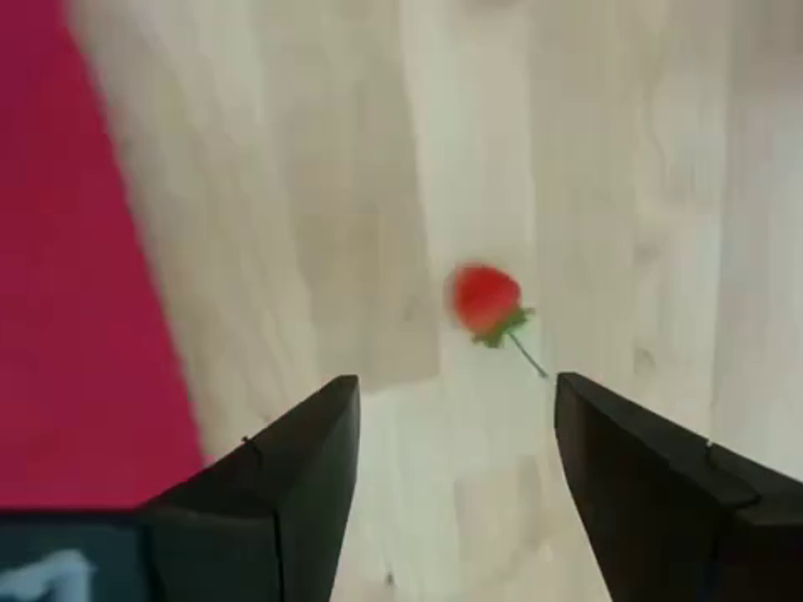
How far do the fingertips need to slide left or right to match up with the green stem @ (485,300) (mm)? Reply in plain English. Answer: My estimate is 21 mm to the right.
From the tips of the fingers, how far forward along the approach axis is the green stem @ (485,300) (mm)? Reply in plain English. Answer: Looks like 101 mm.
